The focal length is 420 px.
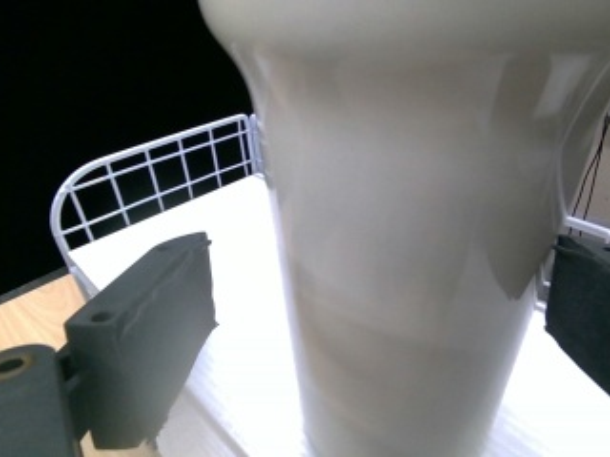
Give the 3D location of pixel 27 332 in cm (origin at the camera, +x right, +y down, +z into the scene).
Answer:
(-32.2, 12.2, 51.4)

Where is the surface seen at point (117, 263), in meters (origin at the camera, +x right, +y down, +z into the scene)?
(-0.114, 0.022, 0.264)

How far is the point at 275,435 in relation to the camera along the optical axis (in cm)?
16.0

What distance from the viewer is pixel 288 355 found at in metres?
0.193

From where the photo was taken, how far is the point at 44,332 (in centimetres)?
51.1

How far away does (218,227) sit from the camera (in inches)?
11.46

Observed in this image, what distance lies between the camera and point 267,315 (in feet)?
0.706

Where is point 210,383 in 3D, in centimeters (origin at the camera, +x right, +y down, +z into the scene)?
(-4.0, 6.7, 18.3)

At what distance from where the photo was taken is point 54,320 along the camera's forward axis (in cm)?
52.7

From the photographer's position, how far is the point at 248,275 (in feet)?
0.802

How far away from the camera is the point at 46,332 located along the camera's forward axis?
0.511m

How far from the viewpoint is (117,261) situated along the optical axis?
0.870 feet
